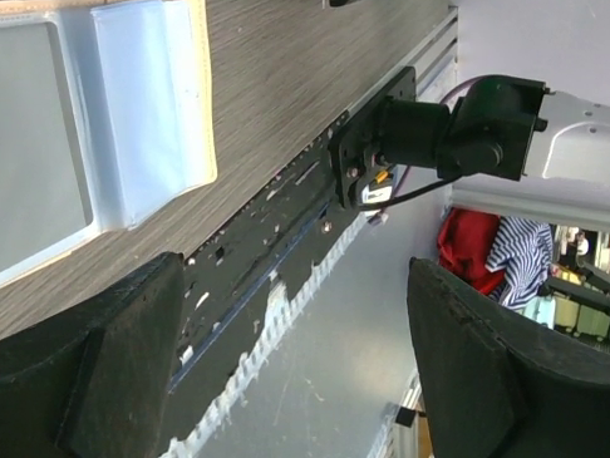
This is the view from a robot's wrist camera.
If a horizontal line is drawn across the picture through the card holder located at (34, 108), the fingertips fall below it.
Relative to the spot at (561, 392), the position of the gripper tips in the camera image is higher.
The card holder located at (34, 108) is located 12.1 centimeters from the end effector's fingertips.
